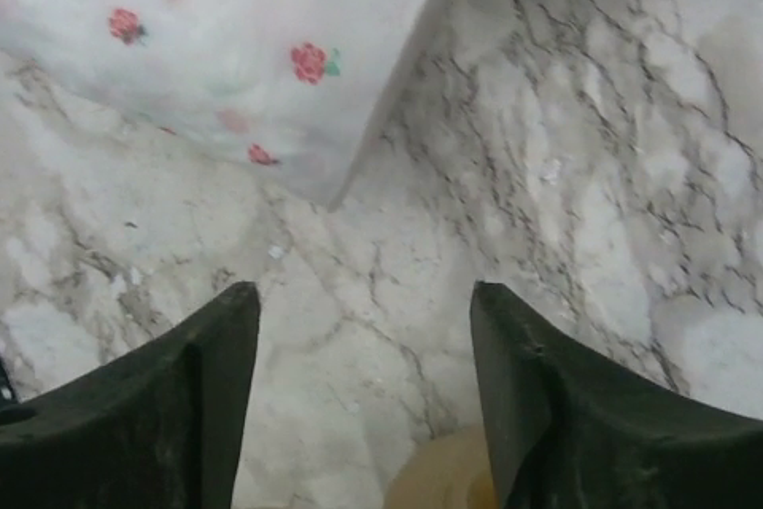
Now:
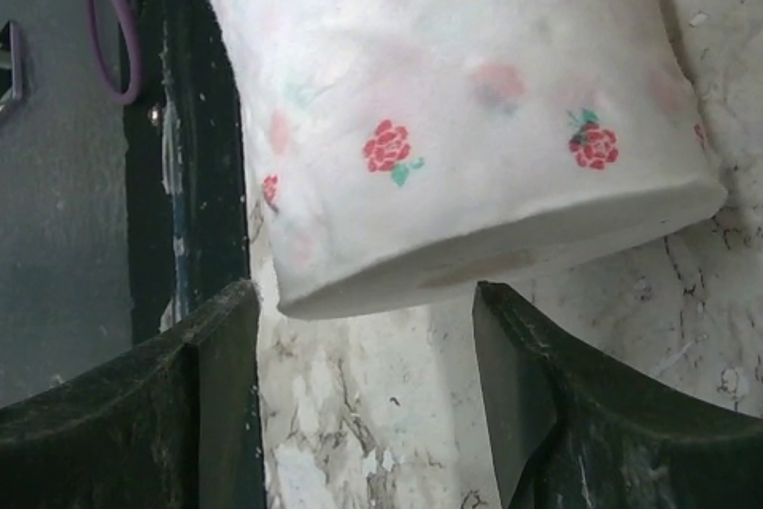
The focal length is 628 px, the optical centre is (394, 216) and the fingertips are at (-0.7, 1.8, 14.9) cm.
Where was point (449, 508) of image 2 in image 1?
[202, 290]
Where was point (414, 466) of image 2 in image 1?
[163, 271]
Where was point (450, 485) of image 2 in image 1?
[199, 273]
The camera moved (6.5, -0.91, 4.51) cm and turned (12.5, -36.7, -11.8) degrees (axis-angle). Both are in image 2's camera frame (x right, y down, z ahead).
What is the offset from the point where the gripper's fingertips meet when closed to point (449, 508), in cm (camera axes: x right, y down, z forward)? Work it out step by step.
Same point in image 1: (202, 290)
Lens distortion: small
With the camera's turn undone = (202, 290) rotated by (-12.5, 36.7, 11.8) degrees = (590, 440)
Parallax in x = 590 - 449 = 141 px
Pixels from centre = 590 - 394 = 196 px
Depth = (focal length * move right - pixels from centre * move ahead) / parallax = (628 * 6.5 - 196 * 4.51) / 141 = (4082 - 883.96) / 141 = 3198.04 / 141 = 22.7 cm
Right of the camera = (x - centre x) * depth / focal length = (449 - 394) * 22.7 / 628 = 2.0 cm
Down from the camera = (y - centre y) * depth / focal length = (508 - 216) * 22.7 / 628 = 10.6 cm
From the fingertips = (right, down, depth) - fingertips = (2.0, 10.6, 22.7) - (-0.7, 1.8, 14.9) = (2.7, 8.8, 7.8) cm
Would the fingertips close on that exact spot? no
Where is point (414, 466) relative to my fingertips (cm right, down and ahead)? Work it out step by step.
Same point in image 1: (163, 271)
Lens distortion: small
With the camera's turn undone = (163, 271) rotated by (-12.5, 36.7, 11.8) degrees = (556, 407)
Parallax in x = 556 - 414 = 142 px
Pixels from centre = 556 - 394 = 162 px
Depth = (focal length * move right - pixels from centre * move ahead) / parallax = (628 * 6.5 - 162 * 4.51) / 142 = (4082 - 730.62) / 142 = 3351.38 / 142 = 23.6 cm
Right of the camera = (x - centre x) * depth / focal length = (414 - 394) * 23.6 / 628 = 0.8 cm
Down from the camera = (y - centre y) * depth / focal length = (466 - 216) * 23.6 / 628 = 9.4 cm
From the fingertips = (right, down, depth) - fingertips = (0.8, 9.4, 23.6) - (-0.7, 1.8, 14.9) = (1.5, 7.6, 8.7) cm
Would the fingertips close on that exact spot? no
